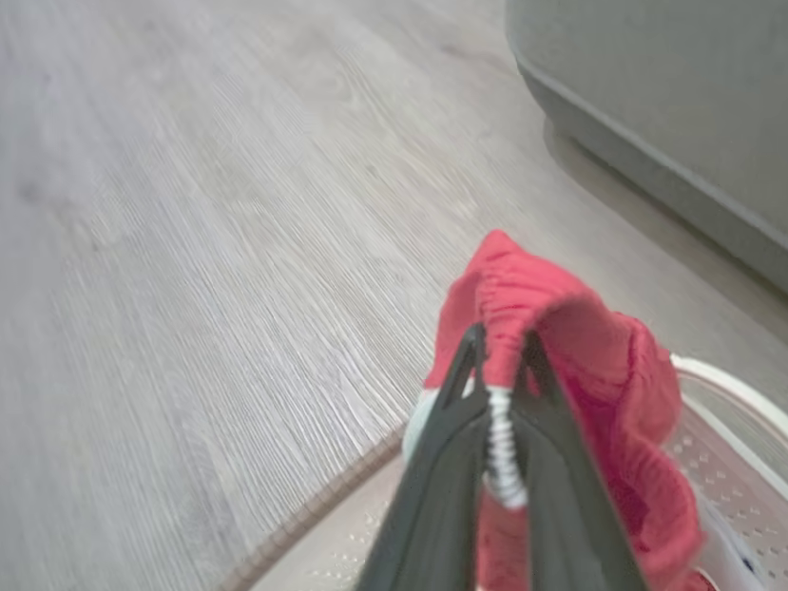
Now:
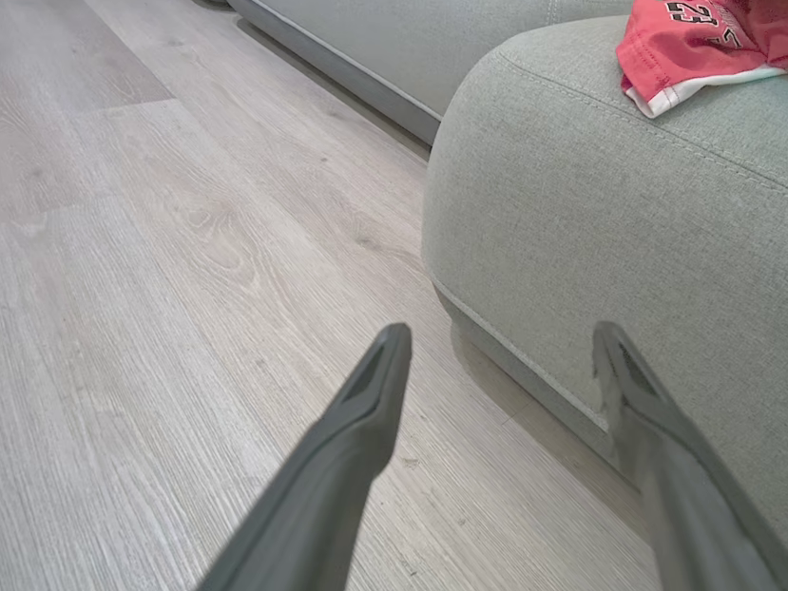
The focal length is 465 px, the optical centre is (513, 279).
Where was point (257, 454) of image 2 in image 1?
[379, 241]
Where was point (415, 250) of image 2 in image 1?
[502, 50]
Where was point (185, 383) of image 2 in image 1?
[311, 188]
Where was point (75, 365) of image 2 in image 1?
[221, 181]
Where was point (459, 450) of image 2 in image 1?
[557, 234]
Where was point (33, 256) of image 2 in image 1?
[166, 97]
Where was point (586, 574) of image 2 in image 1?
[682, 335]
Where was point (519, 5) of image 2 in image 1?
out of view
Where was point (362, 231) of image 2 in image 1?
[447, 40]
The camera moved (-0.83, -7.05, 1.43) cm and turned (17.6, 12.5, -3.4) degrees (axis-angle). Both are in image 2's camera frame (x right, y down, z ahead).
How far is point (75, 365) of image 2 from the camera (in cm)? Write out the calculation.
Same point in image 1: (221, 181)
Lens distortion: too large to triangulate
Depth by eye ≈ 45.3 cm
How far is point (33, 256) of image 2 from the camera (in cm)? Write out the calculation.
Same point in image 1: (166, 97)
Lens distortion: too large to triangulate
Depth by eye ≈ 54.3 cm
